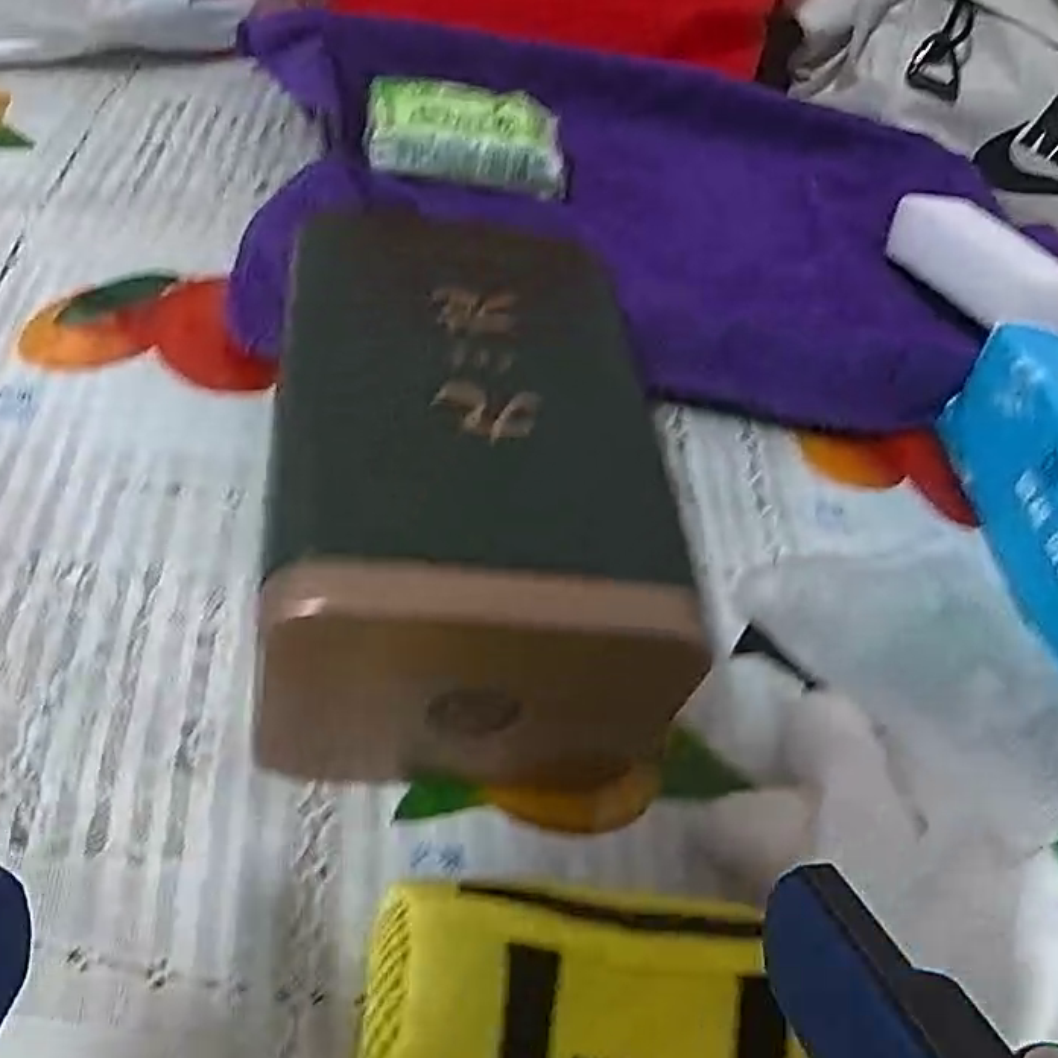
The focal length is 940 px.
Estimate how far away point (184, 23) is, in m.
0.353
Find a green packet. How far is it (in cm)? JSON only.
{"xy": [467, 131], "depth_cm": 31.2}
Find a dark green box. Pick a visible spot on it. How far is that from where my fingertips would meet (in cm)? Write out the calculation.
Where the fingertips would meet: pixel (395, 855), depth ≈ 13.1 cm
Dark green box: pixel (459, 455), depth ≈ 16.7 cm
Ahead = object depth - fingertip depth = 16.7 - 13.1 = 3.6 cm
Right of the fingertips ≈ 1.1 cm
Down from the fingertips ≈ -6.3 cm
Straight-line distance = √(ahead² + right² + down²) = √(3.6² + 1.1² + (-6.3)²) = 7.3 cm
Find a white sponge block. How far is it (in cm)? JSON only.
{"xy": [991, 265], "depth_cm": 30.7}
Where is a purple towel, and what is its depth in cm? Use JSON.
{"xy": [718, 272], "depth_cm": 32.4}
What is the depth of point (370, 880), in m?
0.182
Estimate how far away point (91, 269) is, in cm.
28.0
